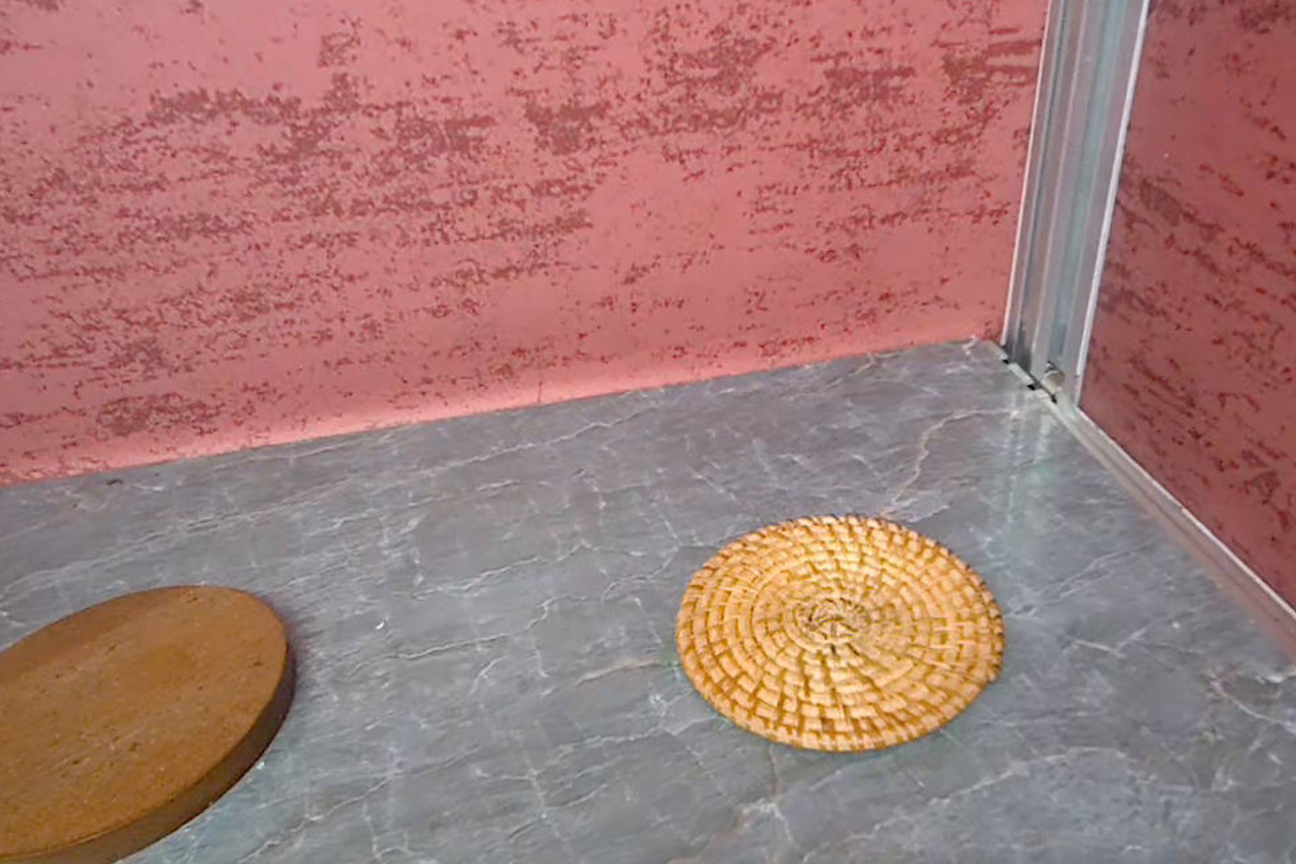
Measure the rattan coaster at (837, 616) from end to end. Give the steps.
Real size ≈ 10.6 cm
Edges: (678, 633), (1002, 633)
Size in pixels = 1002 − 678 = 324 px
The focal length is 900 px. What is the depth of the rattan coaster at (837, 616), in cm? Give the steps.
Depth = focal length × real size / size in pixels = 900 × 10.6 / 324 = 29.4 cm
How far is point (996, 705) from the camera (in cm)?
27.9
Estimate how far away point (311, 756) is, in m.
0.279
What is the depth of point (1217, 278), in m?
0.391
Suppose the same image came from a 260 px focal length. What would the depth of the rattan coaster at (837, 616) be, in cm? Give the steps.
Depth = focal length × real size / size in pixels = 260 × 10.6 / 324 = 8.5 cm
